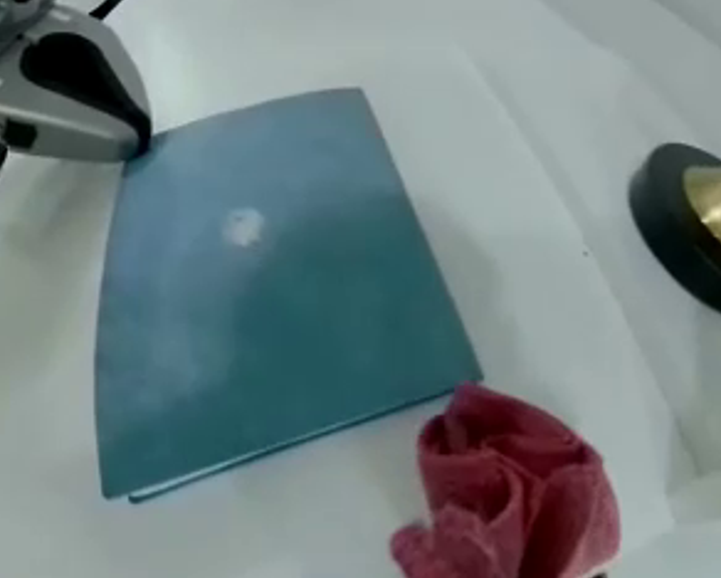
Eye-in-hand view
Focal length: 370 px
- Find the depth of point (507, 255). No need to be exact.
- 19 cm
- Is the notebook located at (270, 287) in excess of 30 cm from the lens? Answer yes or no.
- no
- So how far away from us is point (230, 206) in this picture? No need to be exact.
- 20 cm
